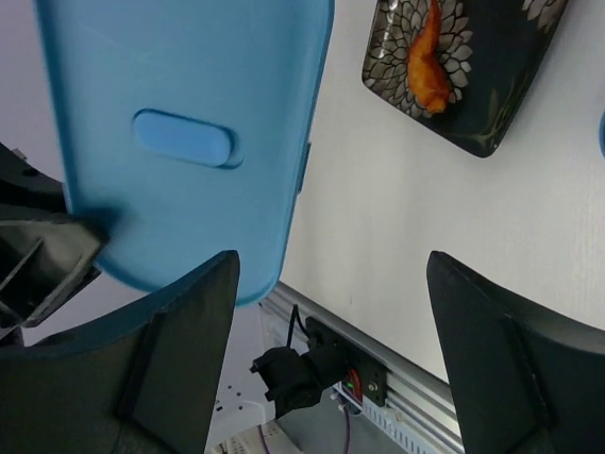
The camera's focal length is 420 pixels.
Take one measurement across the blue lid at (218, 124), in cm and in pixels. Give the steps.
True span ≈ 10.2 cm
Edge pixels: (56, 124), (309, 124)
Span in the image = 309 − 56 = 253 px
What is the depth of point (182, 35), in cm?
14.7
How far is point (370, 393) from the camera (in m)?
0.619
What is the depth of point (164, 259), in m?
0.207
